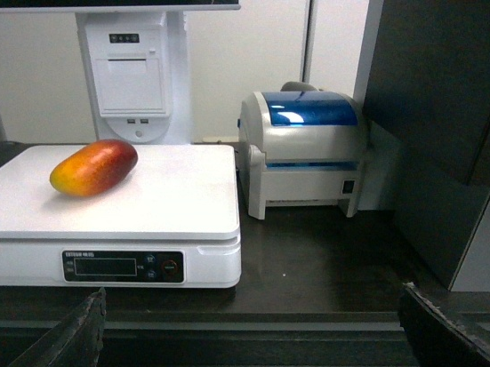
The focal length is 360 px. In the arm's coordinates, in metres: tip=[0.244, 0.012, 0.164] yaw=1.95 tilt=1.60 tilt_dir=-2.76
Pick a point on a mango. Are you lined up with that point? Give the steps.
Mango: at (93, 166)
Spot straight below the gripper: below the image
Error right in the image: about -0.155 m
Error up in the image: about 0.320 m
Image right, in the arm's axes = (cos(yaw), sin(yaw)) = (cos(1.95), sin(1.95)) = (-0.370, 0.929)
Image up, in the arm's axes = (-sin(yaw), cos(yaw)) = (-0.929, -0.370)
Move = error right * image right + error up * image up = -0.155 * (-0.370, 0.929) + 0.320 * (-0.929, -0.370) = (-0.240, -0.262) m
Target = tip + move = (0.244, 0.012) + (-0.240, -0.262) = (0.004, -0.250) m
Distance to move = sqrt((-0.240)^2 + (-0.262)^2) = 0.355 m
Lined up (within 0.02 m)? 0.355 >= 0.02, so no
